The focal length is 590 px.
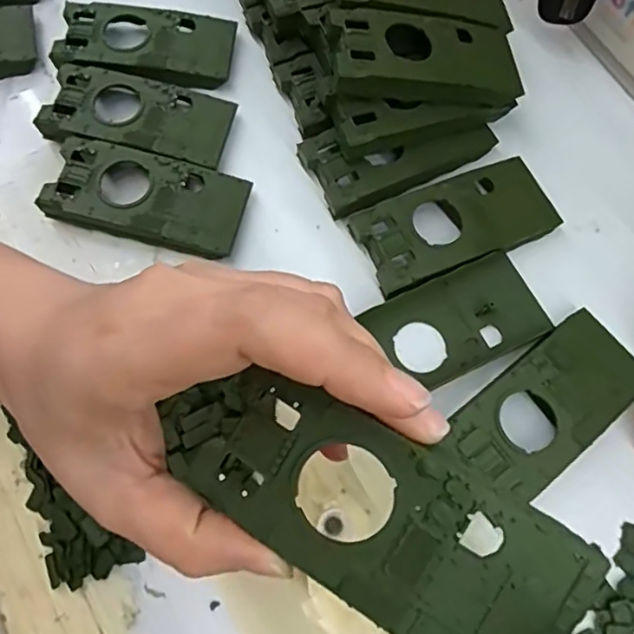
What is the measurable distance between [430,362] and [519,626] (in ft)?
0.487

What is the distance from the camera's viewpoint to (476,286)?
30.8cm

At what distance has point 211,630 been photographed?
0.265 m

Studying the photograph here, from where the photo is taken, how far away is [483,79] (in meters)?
0.297

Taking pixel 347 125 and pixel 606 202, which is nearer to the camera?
pixel 347 125

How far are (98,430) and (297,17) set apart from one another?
254 mm

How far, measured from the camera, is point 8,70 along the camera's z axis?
13.25 inches

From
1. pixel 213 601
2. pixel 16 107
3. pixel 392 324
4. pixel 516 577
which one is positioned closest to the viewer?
pixel 516 577

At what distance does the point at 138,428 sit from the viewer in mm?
168

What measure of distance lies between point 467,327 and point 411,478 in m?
0.155

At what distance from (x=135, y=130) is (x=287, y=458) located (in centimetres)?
22.5

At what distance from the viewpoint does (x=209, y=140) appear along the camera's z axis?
316 millimetres

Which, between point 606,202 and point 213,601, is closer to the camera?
point 213,601

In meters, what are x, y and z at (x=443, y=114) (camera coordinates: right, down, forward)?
(0.067, -0.108, 0.304)

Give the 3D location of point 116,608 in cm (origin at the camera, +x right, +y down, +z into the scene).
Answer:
(-8.6, 12.3, 26.6)

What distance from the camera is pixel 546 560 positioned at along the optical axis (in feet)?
0.526

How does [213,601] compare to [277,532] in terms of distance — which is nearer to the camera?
[277,532]

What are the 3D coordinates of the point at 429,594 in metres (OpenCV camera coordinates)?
(0.029, 0.071, 0.163)

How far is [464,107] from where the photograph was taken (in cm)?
30.3

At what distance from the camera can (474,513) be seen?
161 mm

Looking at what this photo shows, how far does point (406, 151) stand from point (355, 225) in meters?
0.054

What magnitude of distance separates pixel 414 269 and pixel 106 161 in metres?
0.172

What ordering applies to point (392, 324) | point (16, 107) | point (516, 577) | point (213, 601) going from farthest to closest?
point (16, 107) → point (392, 324) → point (213, 601) → point (516, 577)
